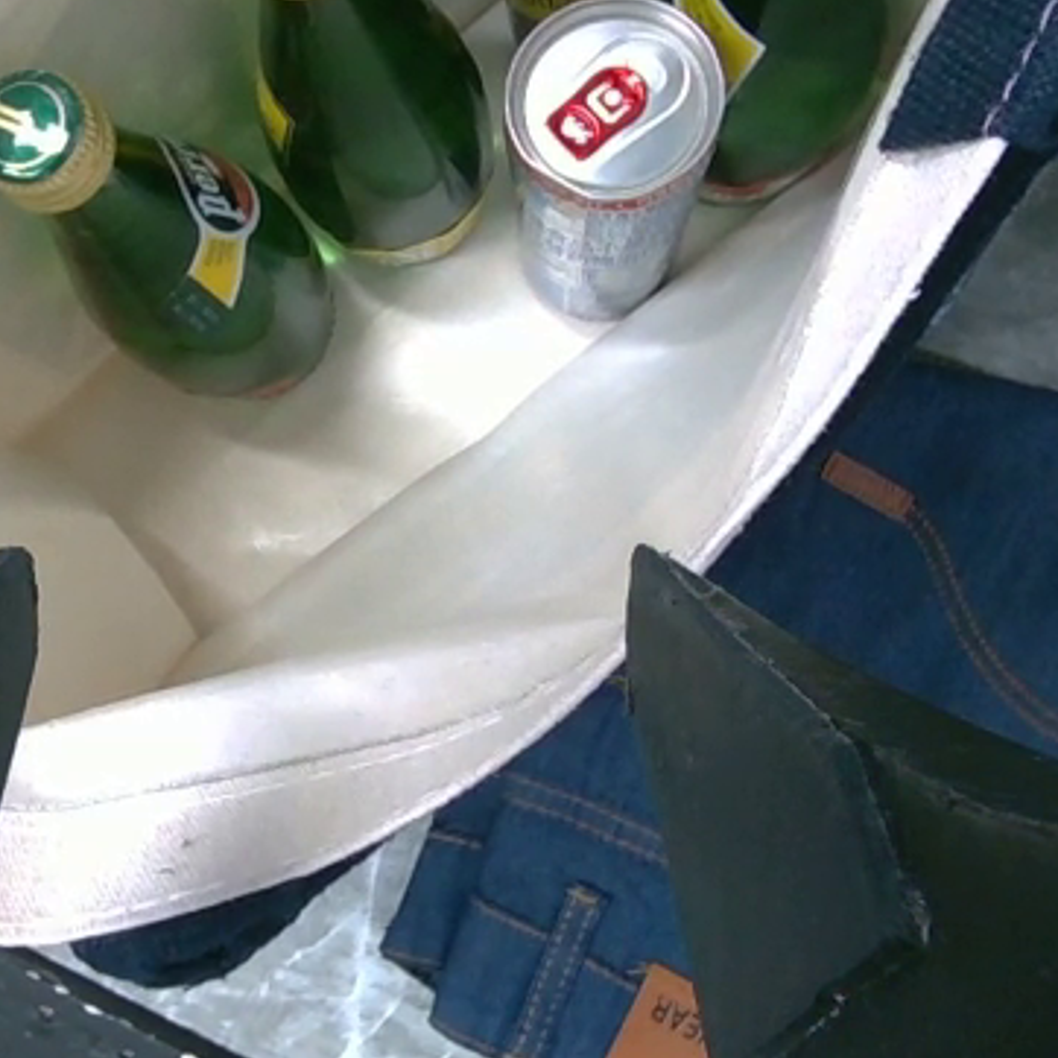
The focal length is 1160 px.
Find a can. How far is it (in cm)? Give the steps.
Pixel: (612, 86)
Edges: (512, 156), (708, 156)
Apparent size = 708 - 512 = 196 px
Physical size ≈ 4.6 cm
Distance from the camera = focal length · physical size / apparent size = 1160 · 4.6 / 196 = 27.2 cm
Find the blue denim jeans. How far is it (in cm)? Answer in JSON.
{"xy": [1039, 562], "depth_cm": 34.2}
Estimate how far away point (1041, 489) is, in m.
0.344
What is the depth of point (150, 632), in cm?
36.9
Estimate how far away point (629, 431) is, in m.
0.318
